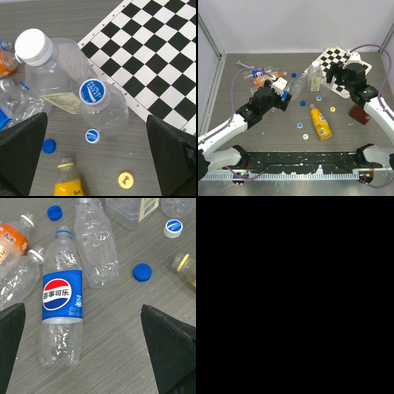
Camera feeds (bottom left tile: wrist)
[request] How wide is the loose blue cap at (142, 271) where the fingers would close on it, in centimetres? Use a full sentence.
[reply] From the image, the width of the loose blue cap at (142, 271) is estimated at 3.3 centimetres.
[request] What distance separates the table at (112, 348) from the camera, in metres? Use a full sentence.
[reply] The range from the camera to the table at (112, 348) is 0.309 metres.
